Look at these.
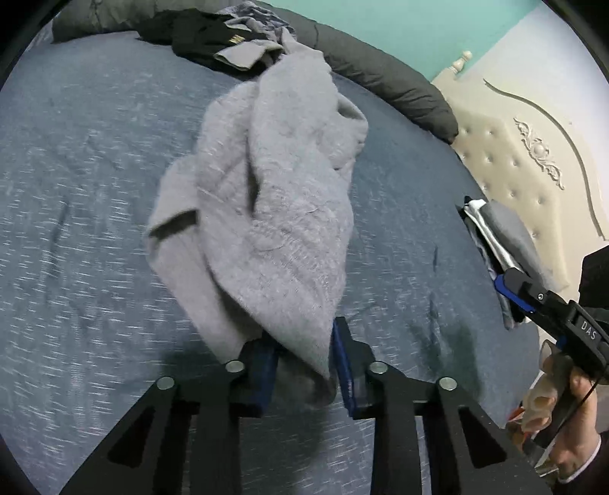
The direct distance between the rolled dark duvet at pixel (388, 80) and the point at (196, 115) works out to 77.5 centimetres.
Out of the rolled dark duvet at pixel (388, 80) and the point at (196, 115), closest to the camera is the point at (196, 115).
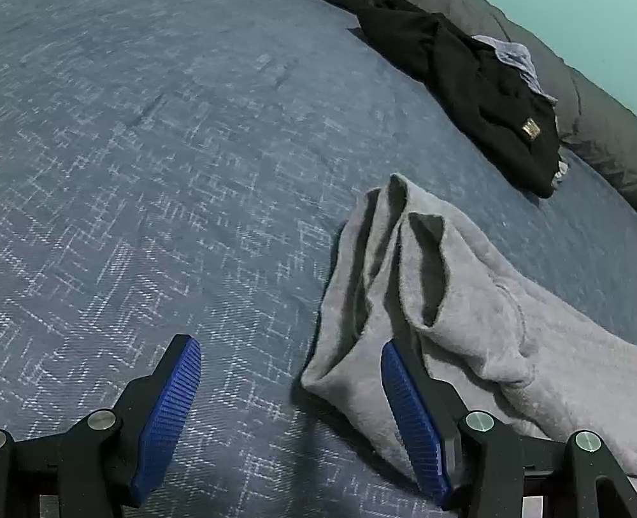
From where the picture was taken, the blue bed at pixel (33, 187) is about 17.2 centimetres away.
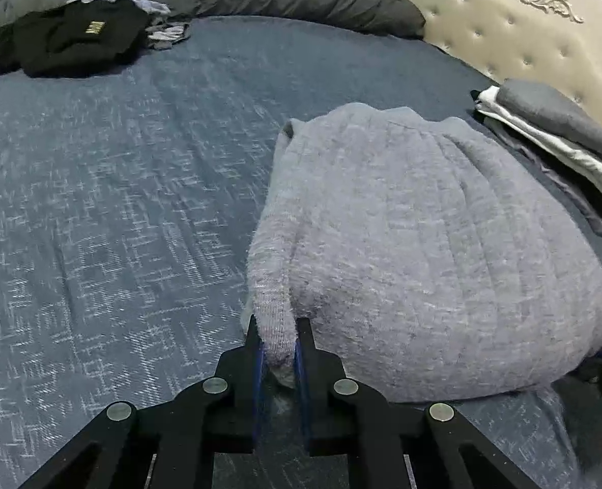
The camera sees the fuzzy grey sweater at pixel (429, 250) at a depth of 14.6 centimetres.
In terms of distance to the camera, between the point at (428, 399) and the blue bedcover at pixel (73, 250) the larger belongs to the blue bedcover at pixel (73, 250).
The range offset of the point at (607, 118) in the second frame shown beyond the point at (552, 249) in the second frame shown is 28.6 centimetres.
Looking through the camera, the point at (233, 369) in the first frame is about 7.7 centimetres away.
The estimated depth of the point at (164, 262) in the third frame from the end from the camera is 15.4 centimetres.
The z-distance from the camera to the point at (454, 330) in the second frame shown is 18.6 centimetres.
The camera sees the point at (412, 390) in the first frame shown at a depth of 6.3 centimetres.
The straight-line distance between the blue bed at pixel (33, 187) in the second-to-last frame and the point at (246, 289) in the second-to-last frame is 13.3 centimetres.
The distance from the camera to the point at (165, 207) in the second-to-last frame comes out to 21.0 centimetres.
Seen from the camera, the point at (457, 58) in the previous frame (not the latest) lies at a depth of 51.1 centimetres.
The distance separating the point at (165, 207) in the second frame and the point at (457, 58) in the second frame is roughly 50.3 centimetres.
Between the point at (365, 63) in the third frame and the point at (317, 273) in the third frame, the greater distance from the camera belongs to the point at (365, 63) in the third frame.
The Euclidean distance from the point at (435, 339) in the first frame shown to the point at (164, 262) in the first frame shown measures 32.2 centimetres.
